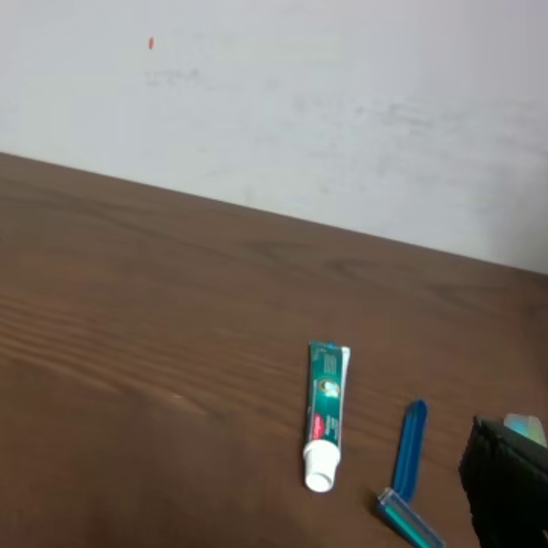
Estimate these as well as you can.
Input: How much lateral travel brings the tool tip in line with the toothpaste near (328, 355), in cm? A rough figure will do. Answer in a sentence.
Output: The TCP must translate sideways to align with the toothpaste near (328, 355), by 8 centimeters to the right.
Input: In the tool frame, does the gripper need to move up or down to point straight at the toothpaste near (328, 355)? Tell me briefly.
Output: It's down in the gripper's frame.
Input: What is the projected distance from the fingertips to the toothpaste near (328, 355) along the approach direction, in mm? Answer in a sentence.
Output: Measured along the approach axis, the fingertips are short of the toothpaste near (328, 355) by 237 millimeters.
